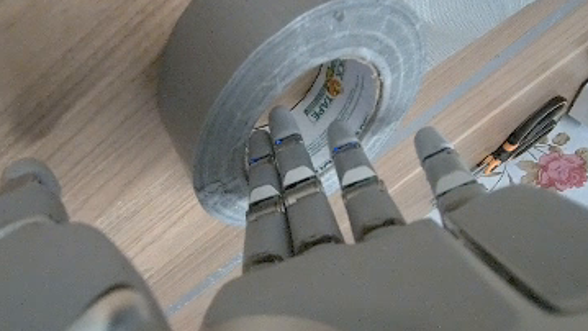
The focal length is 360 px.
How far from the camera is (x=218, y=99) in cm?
13.0

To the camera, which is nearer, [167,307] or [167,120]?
[167,120]

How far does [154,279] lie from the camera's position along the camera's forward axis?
0.28 metres

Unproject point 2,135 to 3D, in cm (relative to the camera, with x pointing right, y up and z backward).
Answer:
(-12.7, 1.2, -14.2)

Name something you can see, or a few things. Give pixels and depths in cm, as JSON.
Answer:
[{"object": "grey duck tape roll", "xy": [285, 63], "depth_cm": 13.1}, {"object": "scissors", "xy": [528, 123], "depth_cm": 46.8}]

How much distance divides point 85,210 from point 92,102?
0.07 metres

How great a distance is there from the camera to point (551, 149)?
520 mm

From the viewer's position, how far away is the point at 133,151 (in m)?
0.19

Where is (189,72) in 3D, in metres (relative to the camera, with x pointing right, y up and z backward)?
(-0.044, 0.035, -0.145)

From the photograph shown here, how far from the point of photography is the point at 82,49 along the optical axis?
139 mm

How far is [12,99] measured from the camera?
5.33 inches

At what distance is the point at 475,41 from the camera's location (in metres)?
0.29

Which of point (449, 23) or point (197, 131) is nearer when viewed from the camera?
point (197, 131)

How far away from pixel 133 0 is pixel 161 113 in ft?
0.17

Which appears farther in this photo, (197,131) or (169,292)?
(169,292)

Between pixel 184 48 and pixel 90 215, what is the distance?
115 millimetres

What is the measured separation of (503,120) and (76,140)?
0.44 meters

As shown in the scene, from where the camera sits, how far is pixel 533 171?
519 mm
